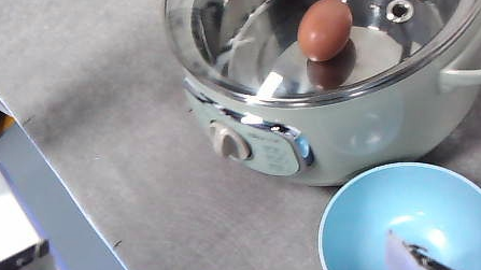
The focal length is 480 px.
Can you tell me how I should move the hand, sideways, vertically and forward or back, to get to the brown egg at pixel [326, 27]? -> 84 millimetres right; 30 millimetres up; 294 millimetres forward
